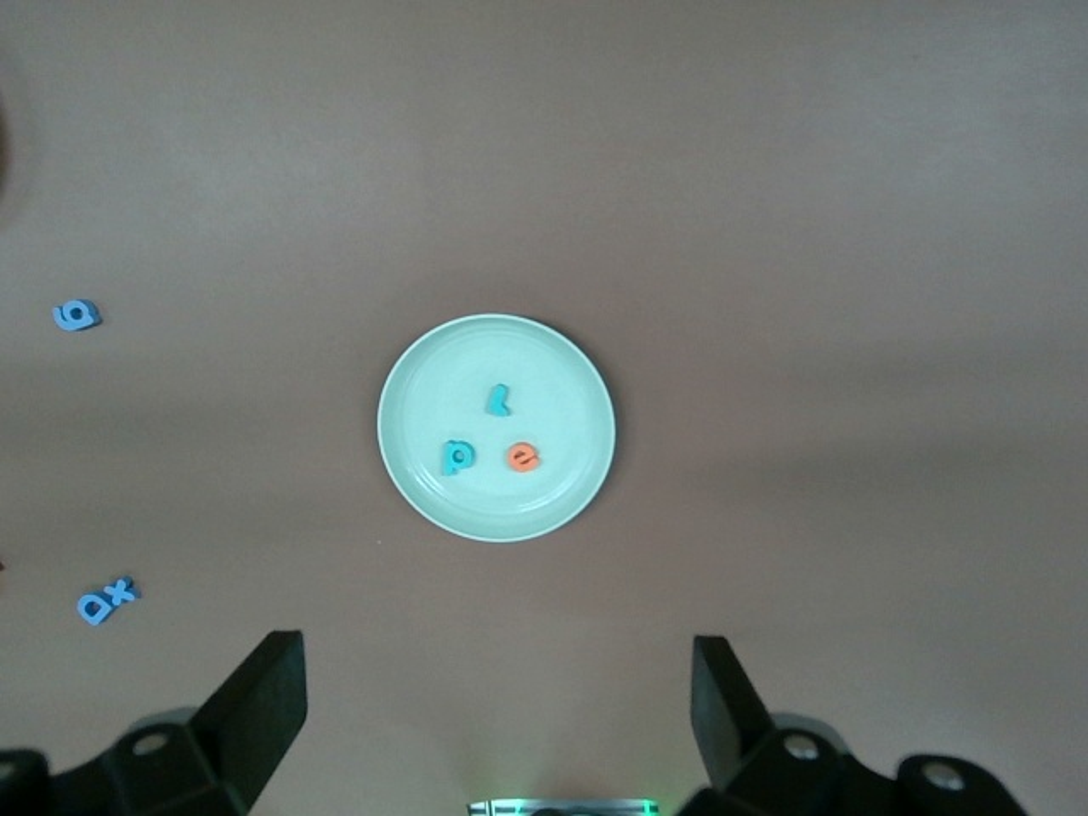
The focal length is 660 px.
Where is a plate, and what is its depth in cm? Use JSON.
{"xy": [561, 383], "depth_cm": 55.4}
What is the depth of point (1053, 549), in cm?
57.4
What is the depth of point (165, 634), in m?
0.653
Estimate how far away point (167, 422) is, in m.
0.592
